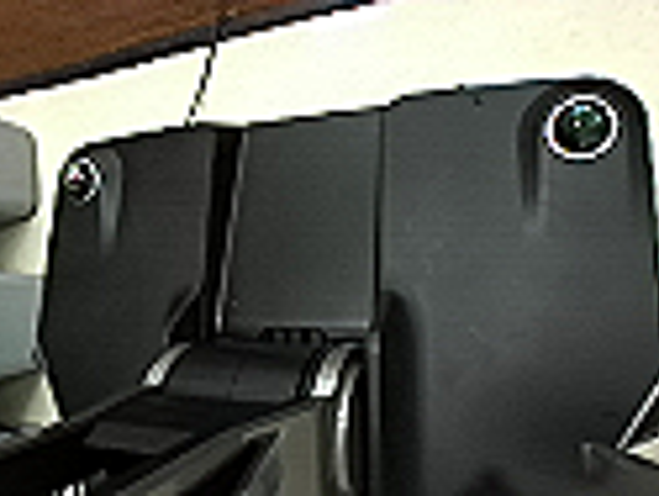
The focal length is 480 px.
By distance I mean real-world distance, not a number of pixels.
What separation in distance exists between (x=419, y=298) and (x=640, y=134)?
9.13 inches

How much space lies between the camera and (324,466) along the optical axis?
13.68 inches

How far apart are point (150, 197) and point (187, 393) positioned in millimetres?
254

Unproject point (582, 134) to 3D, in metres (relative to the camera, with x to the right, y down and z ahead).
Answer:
(0.216, -0.097, 0.393)

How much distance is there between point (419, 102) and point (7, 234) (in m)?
0.97

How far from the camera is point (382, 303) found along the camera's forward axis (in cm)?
43.0

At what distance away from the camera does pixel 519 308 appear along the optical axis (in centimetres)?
39.6

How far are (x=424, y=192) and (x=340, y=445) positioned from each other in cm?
22.8

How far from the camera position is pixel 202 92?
34.20 inches

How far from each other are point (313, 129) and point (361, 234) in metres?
0.13

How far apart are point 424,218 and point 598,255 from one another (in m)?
0.15

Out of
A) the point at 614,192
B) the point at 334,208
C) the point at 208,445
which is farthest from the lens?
the point at 334,208

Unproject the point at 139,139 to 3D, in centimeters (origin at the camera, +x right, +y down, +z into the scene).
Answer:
(-21.7, -12.5, 56.5)

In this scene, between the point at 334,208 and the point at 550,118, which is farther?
the point at 334,208

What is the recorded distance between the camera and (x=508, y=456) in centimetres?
38.3

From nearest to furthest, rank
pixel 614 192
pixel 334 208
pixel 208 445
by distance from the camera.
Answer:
1. pixel 208 445
2. pixel 614 192
3. pixel 334 208

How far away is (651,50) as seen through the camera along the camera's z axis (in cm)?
59.6

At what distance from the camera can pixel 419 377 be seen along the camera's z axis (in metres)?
0.41

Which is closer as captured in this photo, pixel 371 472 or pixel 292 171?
pixel 371 472

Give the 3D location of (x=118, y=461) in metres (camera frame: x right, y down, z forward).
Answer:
(-0.127, 0.130, 0.299)

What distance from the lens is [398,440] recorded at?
404mm

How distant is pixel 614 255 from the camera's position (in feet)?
1.24

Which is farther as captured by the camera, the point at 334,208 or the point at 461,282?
the point at 334,208
